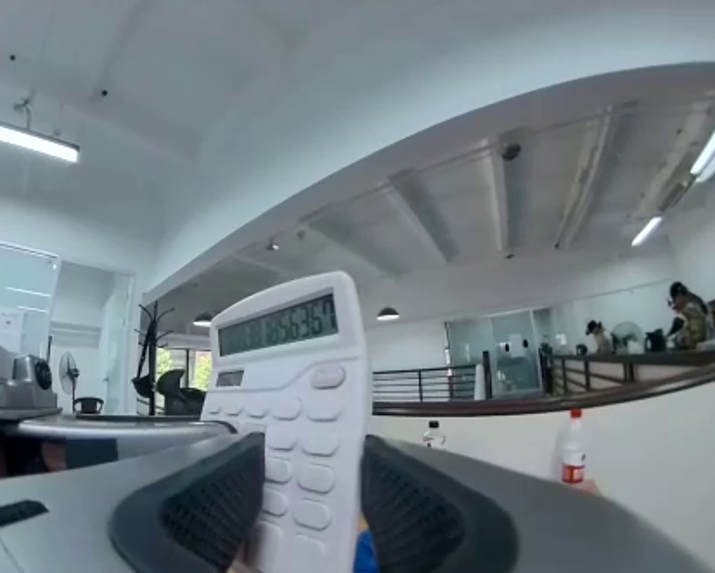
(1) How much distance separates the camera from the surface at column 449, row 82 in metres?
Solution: The depth is 1.09 m.
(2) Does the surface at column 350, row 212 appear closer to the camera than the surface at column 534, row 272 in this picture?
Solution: yep
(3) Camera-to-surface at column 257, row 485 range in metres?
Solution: 0.09 m, roughly.
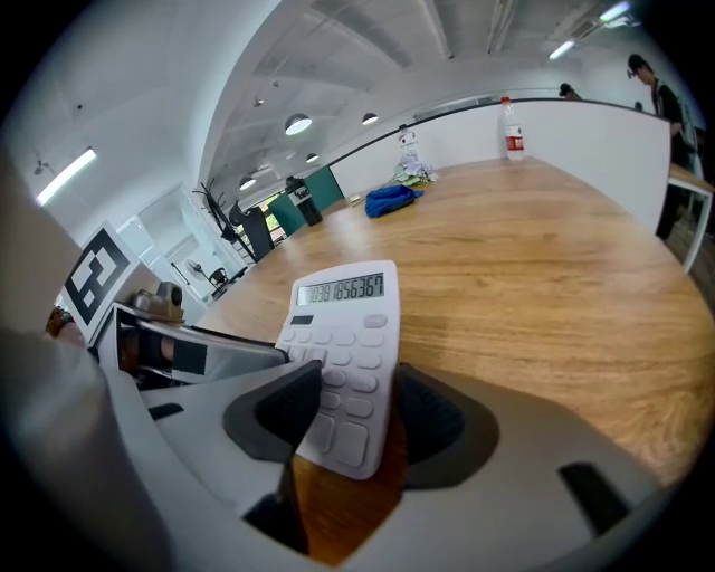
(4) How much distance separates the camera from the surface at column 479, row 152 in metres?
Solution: The depth is 0.48 m.
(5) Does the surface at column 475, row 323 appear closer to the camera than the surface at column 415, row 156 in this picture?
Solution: yep
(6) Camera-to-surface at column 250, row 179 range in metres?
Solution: 3.81 m, roughly.
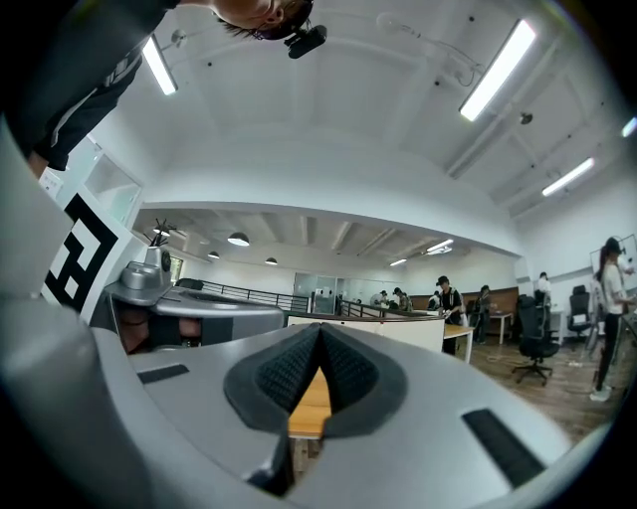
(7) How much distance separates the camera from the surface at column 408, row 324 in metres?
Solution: The depth is 1.31 m.
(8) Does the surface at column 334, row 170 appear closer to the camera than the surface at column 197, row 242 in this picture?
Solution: yep
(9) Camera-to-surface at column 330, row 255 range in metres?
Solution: 6.10 m, roughly.
